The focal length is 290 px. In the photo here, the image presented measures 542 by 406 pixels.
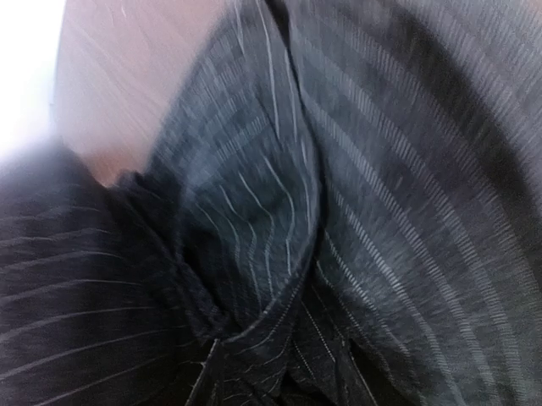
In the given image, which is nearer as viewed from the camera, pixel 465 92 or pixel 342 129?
pixel 465 92

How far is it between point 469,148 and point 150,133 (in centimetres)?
17.4

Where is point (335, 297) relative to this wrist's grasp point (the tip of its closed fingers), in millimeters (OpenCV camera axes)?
(22, -17, 14)

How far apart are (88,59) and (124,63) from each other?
0.126m

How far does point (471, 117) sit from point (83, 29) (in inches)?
15.63

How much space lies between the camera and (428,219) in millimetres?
78

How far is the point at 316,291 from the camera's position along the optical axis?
0.366 ft

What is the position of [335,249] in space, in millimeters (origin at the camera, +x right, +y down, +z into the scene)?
(22, 18, 102)

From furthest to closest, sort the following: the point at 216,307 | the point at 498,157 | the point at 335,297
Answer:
the point at 216,307, the point at 335,297, the point at 498,157

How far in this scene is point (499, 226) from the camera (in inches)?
2.50

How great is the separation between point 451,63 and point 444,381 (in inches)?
4.34

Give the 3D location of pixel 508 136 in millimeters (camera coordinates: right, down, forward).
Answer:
(62, -17, 57)

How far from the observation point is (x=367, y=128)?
3.27 inches

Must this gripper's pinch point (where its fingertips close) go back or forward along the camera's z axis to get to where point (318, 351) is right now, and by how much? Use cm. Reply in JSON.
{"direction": "forward", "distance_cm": 2.3}

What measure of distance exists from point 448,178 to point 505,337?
2.27 inches

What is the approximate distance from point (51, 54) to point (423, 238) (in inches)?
27.32

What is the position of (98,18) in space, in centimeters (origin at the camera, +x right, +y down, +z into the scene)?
(-18.3, -19.0, 21.6)

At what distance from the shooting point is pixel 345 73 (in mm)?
83

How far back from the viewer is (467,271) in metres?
0.072

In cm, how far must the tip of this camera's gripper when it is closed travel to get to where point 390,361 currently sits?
4.6

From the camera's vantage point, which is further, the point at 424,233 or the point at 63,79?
the point at 63,79

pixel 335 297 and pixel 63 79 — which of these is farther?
pixel 63 79

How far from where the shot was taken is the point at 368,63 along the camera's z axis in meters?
0.078

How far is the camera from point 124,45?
0.179 m

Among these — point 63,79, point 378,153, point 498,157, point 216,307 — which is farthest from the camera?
point 63,79

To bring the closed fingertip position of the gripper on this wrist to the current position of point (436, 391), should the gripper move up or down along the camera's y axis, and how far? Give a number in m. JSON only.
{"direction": "down", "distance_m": 0.021}

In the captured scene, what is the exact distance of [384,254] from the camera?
89mm
